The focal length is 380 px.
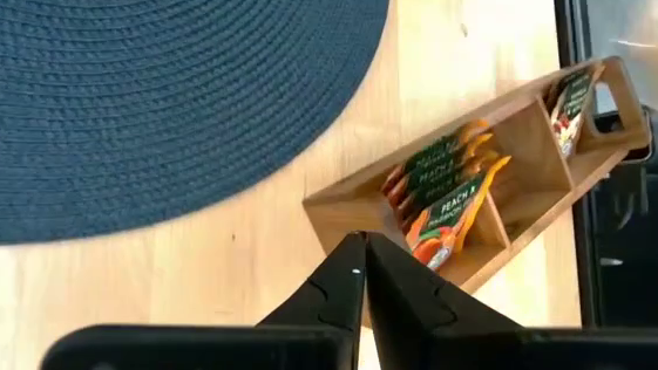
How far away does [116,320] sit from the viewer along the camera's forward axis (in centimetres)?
16.1

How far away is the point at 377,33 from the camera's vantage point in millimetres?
248

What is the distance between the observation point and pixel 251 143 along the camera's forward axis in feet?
0.653

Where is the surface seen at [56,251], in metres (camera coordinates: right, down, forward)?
(-0.111, 0.027, 0.154)

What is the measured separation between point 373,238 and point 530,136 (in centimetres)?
20.6

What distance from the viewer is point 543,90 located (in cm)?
24.4

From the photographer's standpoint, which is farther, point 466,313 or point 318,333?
point 466,313

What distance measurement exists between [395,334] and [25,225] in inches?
6.07

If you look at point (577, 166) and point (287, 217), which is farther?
point (577, 166)

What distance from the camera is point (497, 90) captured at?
0.299 meters

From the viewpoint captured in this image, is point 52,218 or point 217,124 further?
point 217,124

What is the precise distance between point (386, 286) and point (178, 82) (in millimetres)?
153

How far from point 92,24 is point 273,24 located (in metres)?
0.090

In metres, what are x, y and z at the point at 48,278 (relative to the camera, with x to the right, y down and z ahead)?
(-0.112, 0.037, 0.151)

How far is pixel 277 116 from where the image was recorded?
208mm

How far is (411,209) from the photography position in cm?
16.2

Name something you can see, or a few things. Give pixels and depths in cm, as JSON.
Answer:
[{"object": "wooden tray", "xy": [538, 143], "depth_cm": 25.4}]

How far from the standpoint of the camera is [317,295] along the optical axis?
67 mm
